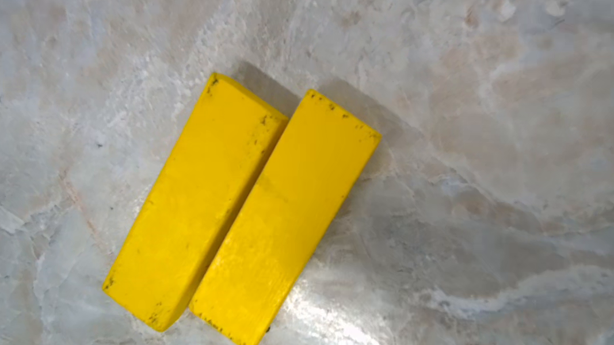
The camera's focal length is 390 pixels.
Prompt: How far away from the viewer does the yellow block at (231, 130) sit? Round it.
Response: roughly 14 cm

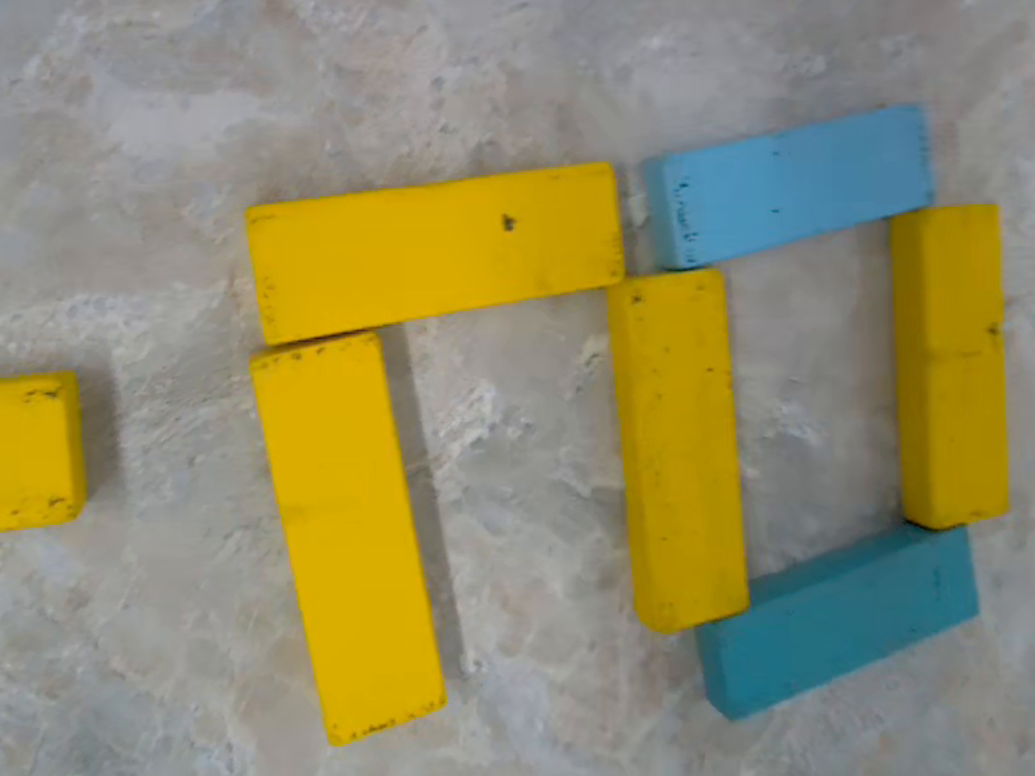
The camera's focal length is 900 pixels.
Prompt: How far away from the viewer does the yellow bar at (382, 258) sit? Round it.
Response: roughly 21 cm

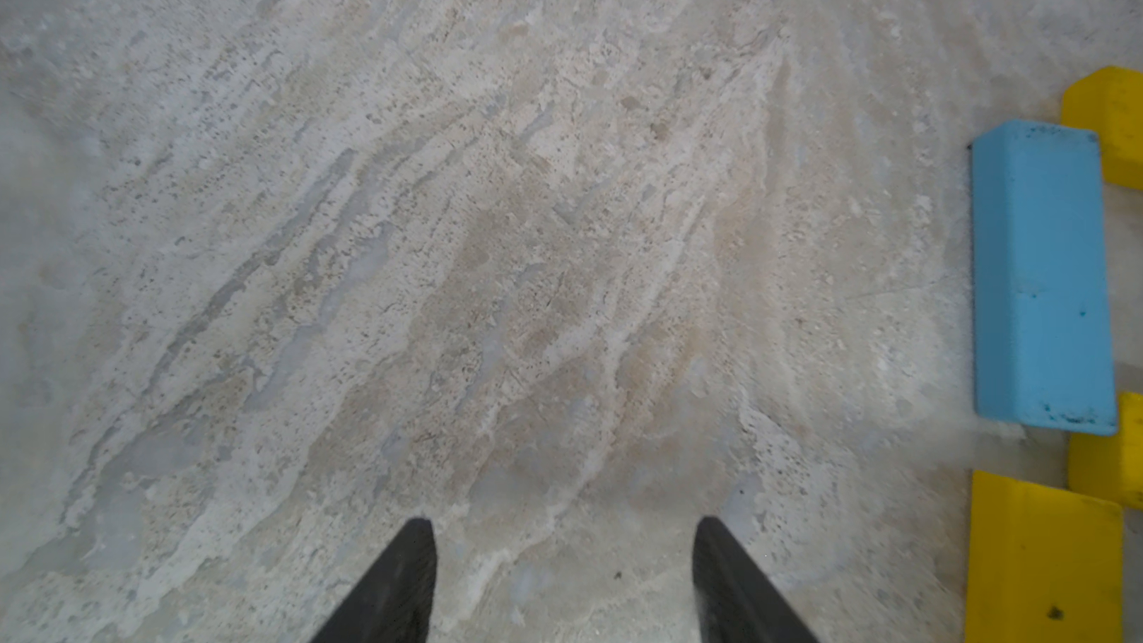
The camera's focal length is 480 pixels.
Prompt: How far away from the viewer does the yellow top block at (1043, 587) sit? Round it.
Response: roughly 13 cm

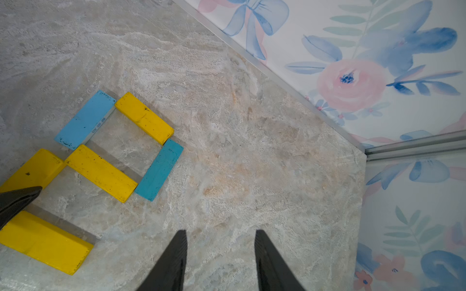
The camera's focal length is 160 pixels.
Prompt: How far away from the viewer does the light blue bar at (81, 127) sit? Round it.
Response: roughly 23 cm

